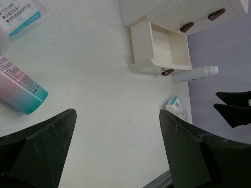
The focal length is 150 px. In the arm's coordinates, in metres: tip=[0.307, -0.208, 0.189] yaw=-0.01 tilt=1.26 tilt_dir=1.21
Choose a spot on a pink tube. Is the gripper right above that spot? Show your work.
Pink tube: at (19, 92)
Going straight down, the gripper lands at: (48, 120)
Gap right in the picture ≈ -0.056 m
Gap up in the picture ≈ 0.032 m
Picture right, in the arm's axes = (cos(yaw), sin(yaw)) = (cos(-0.01), sin(-0.01)) = (1.000, -0.010)
Picture up, in the arm's axes = (-sin(yaw), cos(yaw)) = (0.010, 1.000)
Move = gap right × picture right + gap up × picture up = -0.056 × (1.000, -0.010) + 0.032 × (0.010, 1.000) = (-0.056, 0.033) m
New position = tip + move = (0.307, -0.208) + (-0.056, 0.033) = (0.251, -0.175) m
Length of the move = √((-0.056)² + 0.033²) = 0.065 m
Lined up (within 0.02 m)? 0.065 ≥ 0.02, so no
